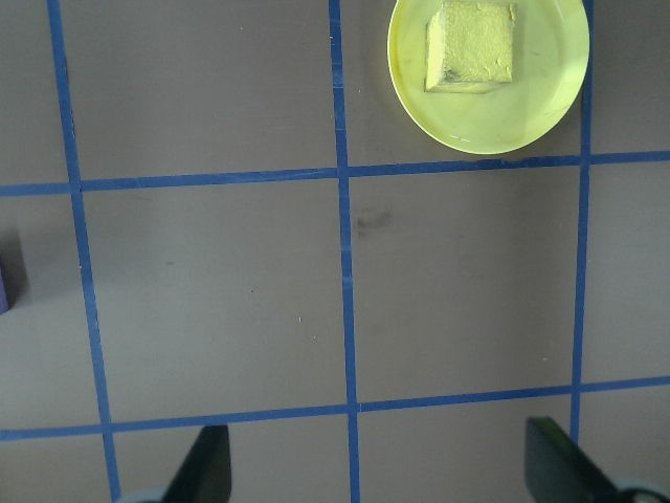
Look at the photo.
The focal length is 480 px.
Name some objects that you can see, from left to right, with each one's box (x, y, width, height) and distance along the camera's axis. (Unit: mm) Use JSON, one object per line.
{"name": "yellow plate", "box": [387, 0, 202, 154], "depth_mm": 445}
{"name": "yellow sponge block", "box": [425, 1, 91, 92], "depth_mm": 381}

